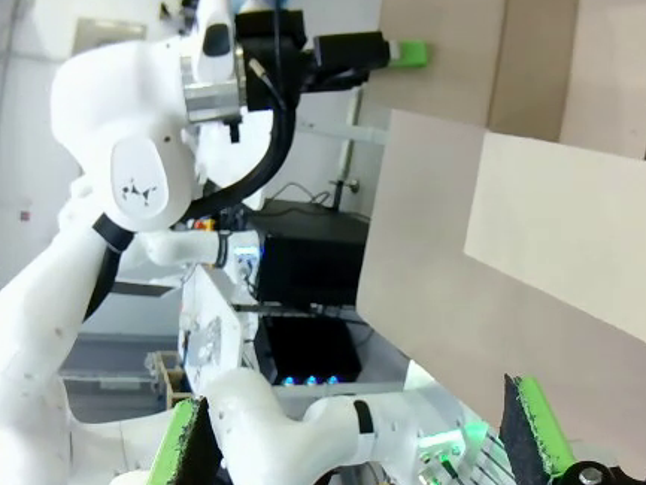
sensor-to-point at column 325, row 114 distance ... 3.2 m.
the point at column 343, row 196/the point at column 607, row 335 farther from lens ... The point at column 343, row 196.
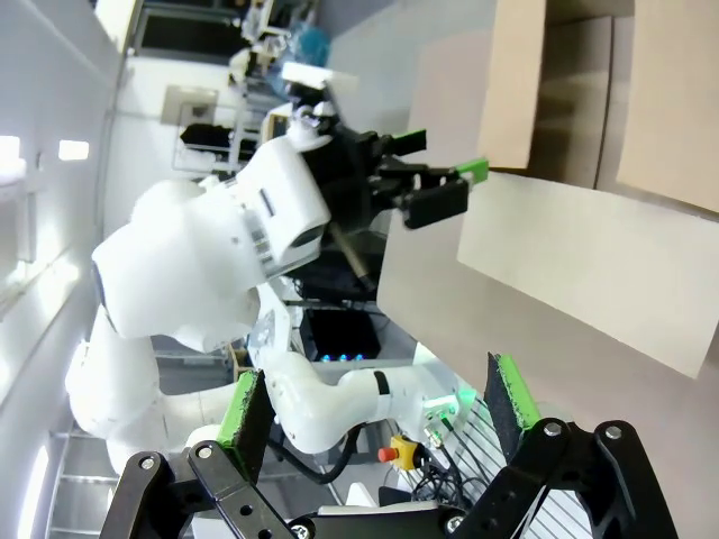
sensor-to-point at column 98, row 25 distance ... 3.2 m.
the point at column 322, row 357/the point at column 123, row 101 farther from lens ... The point at column 123, row 101.
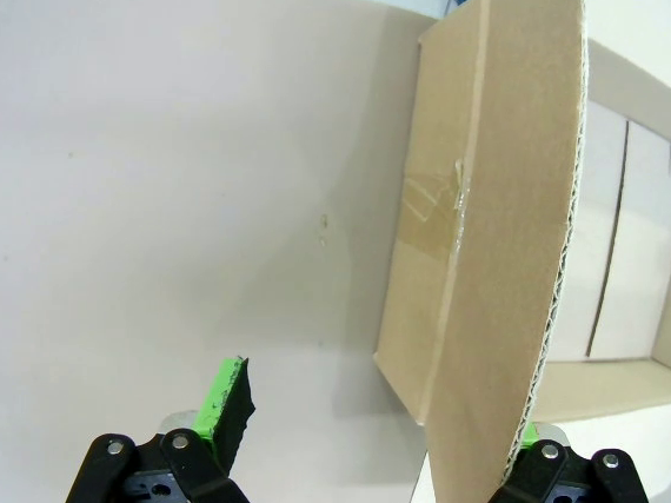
sensor-to-point at column 398, row 75 distance ... 0.3 m.
the point at column 454, row 53/the point at column 65, row 375 farther from lens ... The point at column 65, row 375.
